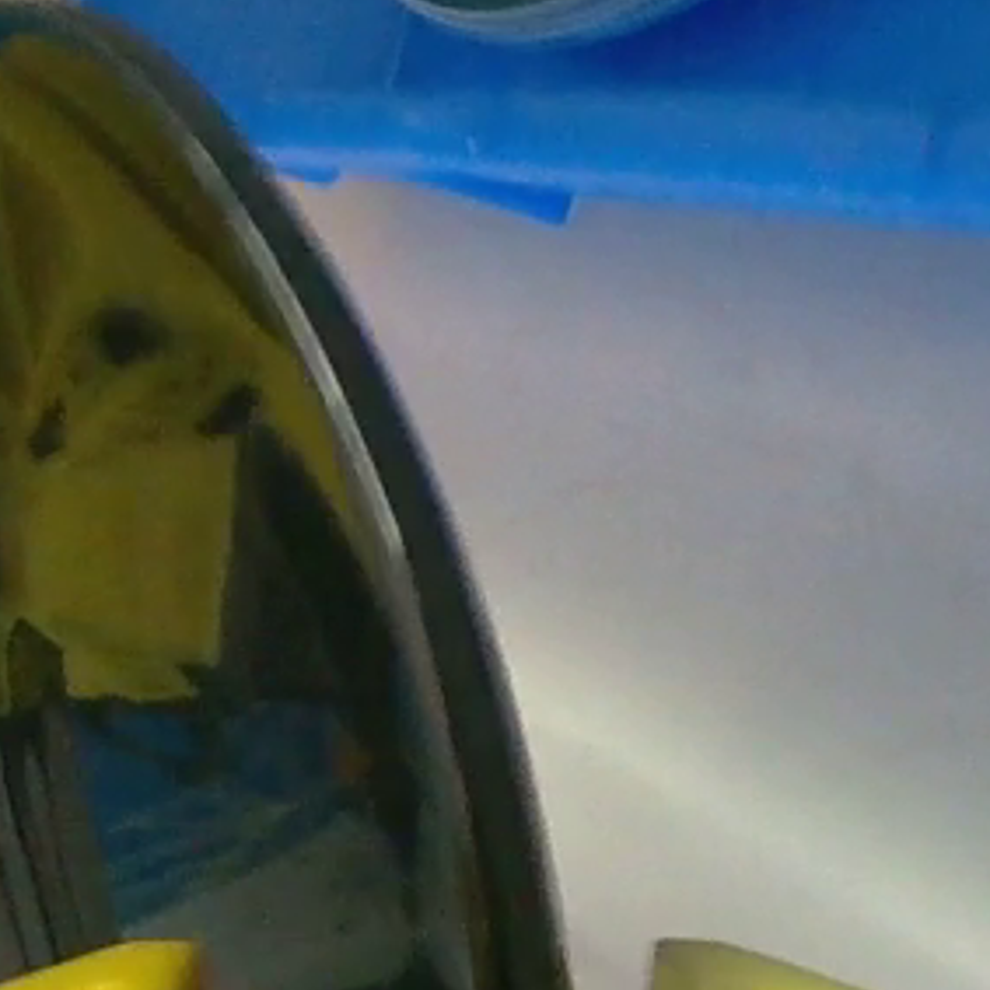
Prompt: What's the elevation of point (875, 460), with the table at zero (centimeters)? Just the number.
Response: 0.0

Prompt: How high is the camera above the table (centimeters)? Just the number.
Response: 22.7

